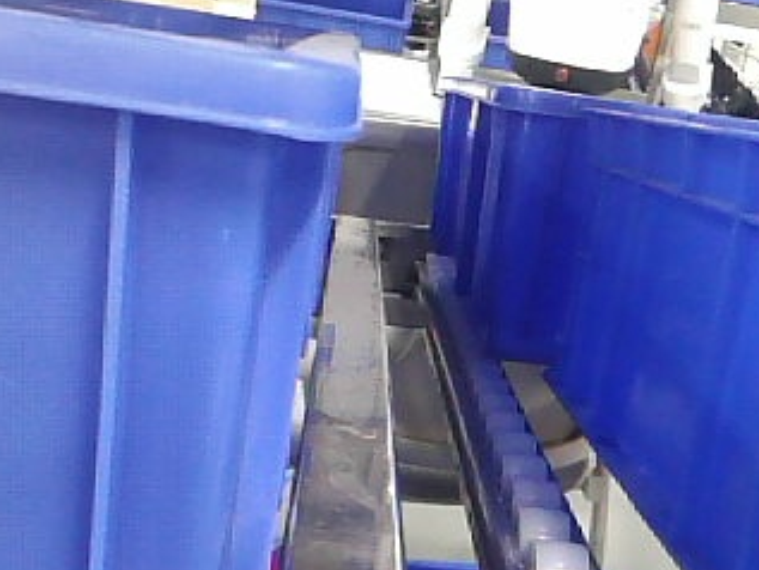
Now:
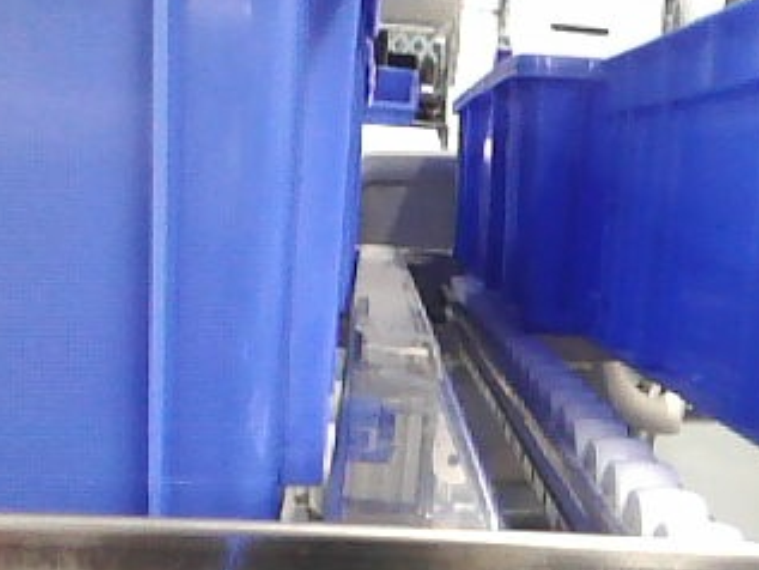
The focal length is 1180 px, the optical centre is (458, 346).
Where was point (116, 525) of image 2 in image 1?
out of view
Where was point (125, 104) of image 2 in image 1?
[76, 354]
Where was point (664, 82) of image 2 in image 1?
[639, 160]
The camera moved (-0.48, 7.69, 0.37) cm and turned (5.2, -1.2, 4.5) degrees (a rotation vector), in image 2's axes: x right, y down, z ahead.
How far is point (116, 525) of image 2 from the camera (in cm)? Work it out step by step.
Same point in image 1: out of view, so can't triangulate
Depth ≈ 22.2 cm
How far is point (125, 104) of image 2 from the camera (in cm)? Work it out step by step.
Same point in image 1: (76, 354)
Lens distortion: small
Corrected for the turn = (76, 354) rotated by (-5.2, 1.2, -4.5) degrees = (107, 490)
Shift in y = 490 − 104 = 386 px
Pixels from centre = 490 − 346 = 144 px
Depth = (focal length × move down − pixels from centre × move ahead) / shift = (1180 × 7.69 − 144 × 0.37) / 386 = (9074.2 − 53.28) / 386 = 9020.92 / 386 = 23.4 cm
